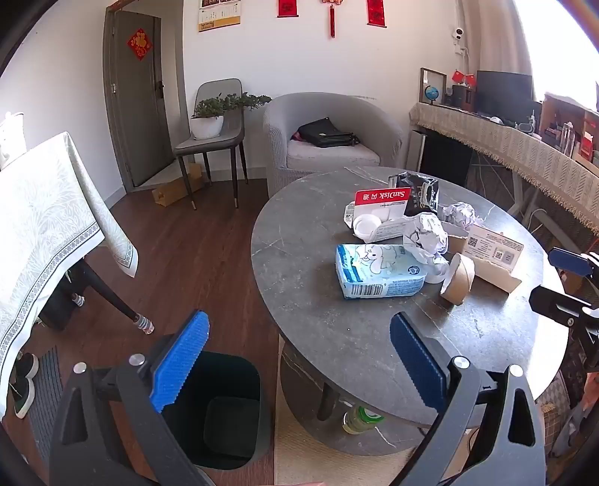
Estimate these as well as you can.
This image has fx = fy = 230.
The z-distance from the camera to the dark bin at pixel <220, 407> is fifty-one centimetres.
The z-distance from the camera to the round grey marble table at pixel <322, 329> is sixteen centimetres.
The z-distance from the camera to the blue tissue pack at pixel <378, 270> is nineteen centimetres.
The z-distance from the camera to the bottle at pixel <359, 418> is twenty-eight centimetres.
